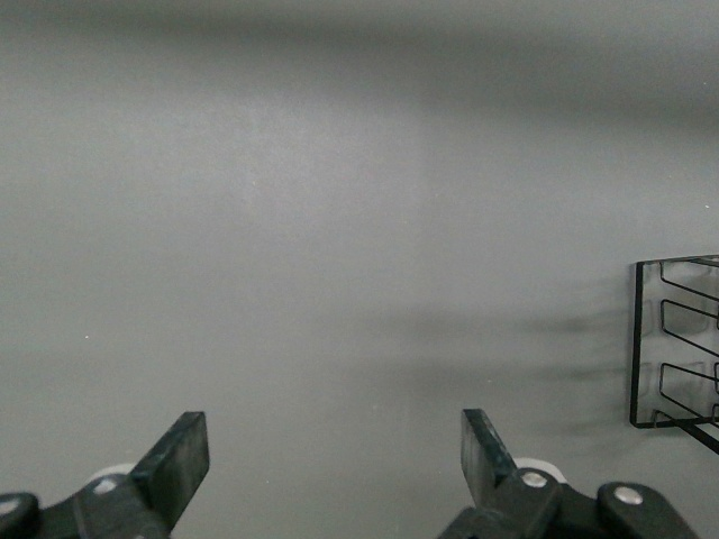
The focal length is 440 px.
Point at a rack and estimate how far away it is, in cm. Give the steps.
Location: (675, 353)
Endpoints: (674, 258), (674, 426)
Size in the image = 426 - 258 = 168 px
Physical size ≈ 22.5 cm
Depth = focal length · physical size / size in the image = 440 · 22.5 / 168 = 58.9 cm
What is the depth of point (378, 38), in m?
0.52
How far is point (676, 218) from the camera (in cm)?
55.2
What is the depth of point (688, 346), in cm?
57.2
